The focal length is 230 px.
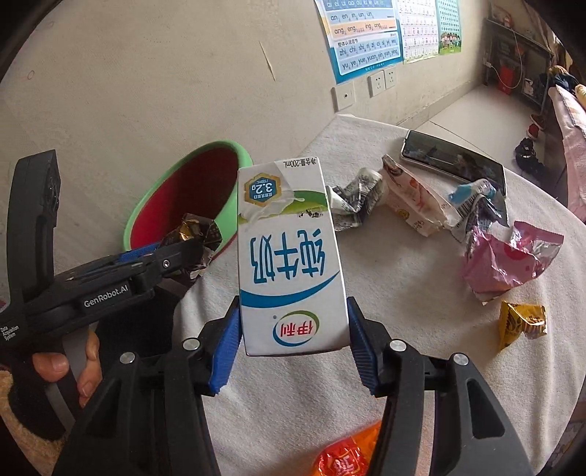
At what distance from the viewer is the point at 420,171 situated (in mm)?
245

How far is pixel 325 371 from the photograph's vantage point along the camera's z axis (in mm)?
173

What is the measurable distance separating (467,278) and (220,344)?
20.0 cm

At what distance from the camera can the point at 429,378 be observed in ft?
0.20

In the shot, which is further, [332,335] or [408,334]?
[408,334]

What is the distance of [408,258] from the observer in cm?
20.0

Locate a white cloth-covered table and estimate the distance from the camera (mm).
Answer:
(421, 293), 182 mm

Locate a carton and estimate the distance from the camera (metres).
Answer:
[289, 256], 0.110 metres

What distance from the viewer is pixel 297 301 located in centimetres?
10.2

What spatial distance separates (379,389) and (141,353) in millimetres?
244

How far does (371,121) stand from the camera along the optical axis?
1.039ft

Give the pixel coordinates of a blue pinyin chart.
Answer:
(362, 37)

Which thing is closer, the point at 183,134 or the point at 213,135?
the point at 183,134

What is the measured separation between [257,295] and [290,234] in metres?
0.04

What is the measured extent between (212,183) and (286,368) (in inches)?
14.44

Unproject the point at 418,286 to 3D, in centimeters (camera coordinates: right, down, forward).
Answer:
(11.6, 3.6, 18.6)

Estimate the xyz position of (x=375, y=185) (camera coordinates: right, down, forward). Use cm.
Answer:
(8.2, -6.3, 21.1)

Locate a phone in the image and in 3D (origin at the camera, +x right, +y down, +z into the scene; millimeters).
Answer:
[454,161], at (214, -114, 227)

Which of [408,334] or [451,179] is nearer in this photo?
[408,334]

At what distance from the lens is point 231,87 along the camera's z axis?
15.79 inches

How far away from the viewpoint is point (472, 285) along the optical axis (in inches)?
5.96
